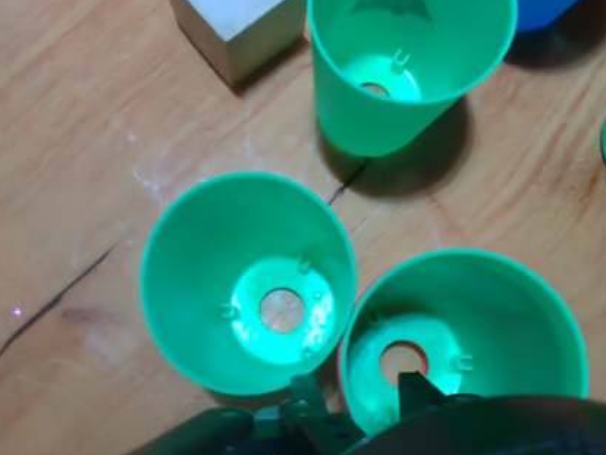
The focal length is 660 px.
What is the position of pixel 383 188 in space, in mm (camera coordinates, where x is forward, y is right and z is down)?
(332, 40, -19)

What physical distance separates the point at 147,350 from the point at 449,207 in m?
0.162

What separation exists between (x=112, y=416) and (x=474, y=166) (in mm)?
213

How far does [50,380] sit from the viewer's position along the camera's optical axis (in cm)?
30.7

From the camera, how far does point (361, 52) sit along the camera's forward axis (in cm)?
33.9

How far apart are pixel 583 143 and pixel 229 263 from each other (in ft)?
0.604

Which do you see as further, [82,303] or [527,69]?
[527,69]

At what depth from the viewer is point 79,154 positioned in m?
0.329

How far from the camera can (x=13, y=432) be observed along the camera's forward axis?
0.989 ft

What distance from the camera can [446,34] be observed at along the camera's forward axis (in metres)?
0.303

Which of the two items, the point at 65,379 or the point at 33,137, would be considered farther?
the point at 33,137

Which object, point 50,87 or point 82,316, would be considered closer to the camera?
point 82,316

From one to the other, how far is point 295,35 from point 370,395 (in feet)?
0.585

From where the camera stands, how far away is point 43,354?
309mm

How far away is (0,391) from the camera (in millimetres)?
305

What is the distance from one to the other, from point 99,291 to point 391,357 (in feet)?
0.470

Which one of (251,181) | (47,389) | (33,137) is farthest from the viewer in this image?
(33,137)

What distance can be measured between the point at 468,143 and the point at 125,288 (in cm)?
18.4

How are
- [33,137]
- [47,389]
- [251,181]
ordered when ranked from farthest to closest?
[33,137] > [47,389] > [251,181]

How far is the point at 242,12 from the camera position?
292 millimetres

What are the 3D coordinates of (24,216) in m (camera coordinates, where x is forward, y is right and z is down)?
(0.322, -0.139, -0.006)

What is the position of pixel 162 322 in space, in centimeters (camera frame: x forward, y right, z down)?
(24.1, -5.2, 3.5)

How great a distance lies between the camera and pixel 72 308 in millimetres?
314
